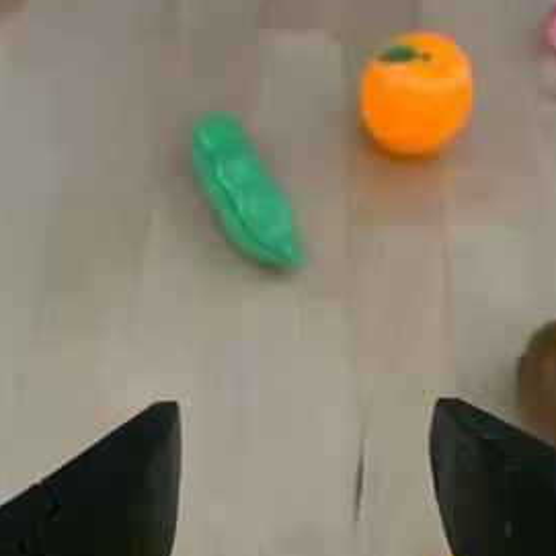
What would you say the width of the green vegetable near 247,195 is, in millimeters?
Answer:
Approximately 28 mm.
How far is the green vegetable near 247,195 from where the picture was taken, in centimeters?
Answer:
Maybe 29.0 cm.
